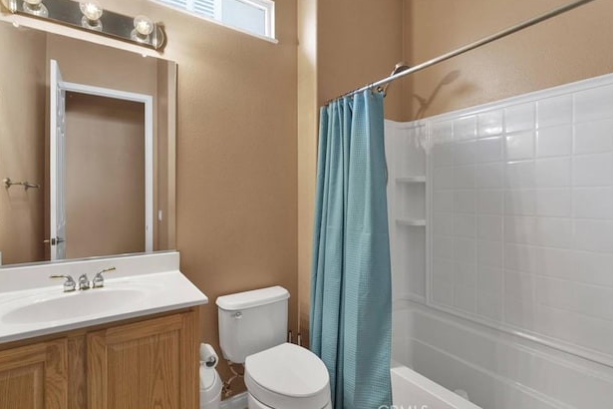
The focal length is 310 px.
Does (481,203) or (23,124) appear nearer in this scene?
(23,124)

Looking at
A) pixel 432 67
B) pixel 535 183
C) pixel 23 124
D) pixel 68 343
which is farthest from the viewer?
pixel 432 67

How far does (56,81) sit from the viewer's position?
140 centimetres

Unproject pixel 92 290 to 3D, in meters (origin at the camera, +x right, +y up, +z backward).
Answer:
(-0.93, -0.37, -1.33)

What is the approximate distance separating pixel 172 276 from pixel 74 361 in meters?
0.56

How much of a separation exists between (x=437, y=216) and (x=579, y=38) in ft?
3.85

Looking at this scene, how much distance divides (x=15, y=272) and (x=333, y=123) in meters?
1.63

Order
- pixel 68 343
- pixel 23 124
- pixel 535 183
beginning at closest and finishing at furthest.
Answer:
1. pixel 68 343
2. pixel 23 124
3. pixel 535 183

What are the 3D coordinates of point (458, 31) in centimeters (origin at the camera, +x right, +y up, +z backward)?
(100, 114, -202)

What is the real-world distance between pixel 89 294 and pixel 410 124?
7.23 feet

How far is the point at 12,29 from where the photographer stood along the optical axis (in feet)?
4.34

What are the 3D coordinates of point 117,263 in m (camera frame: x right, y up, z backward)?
(-0.93, -0.29, -1.50)

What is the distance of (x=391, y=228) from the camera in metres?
2.23

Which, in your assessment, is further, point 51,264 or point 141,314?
point 51,264

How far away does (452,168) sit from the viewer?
6.66 ft

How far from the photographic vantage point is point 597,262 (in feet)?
4.75

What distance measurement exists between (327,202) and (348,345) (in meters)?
0.77

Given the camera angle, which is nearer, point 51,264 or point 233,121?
point 51,264

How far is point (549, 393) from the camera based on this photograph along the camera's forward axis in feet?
5.07

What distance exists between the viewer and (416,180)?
2.18 m

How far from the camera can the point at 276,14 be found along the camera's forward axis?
2017mm

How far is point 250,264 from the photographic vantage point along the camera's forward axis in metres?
1.92

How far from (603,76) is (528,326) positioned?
1.29 metres
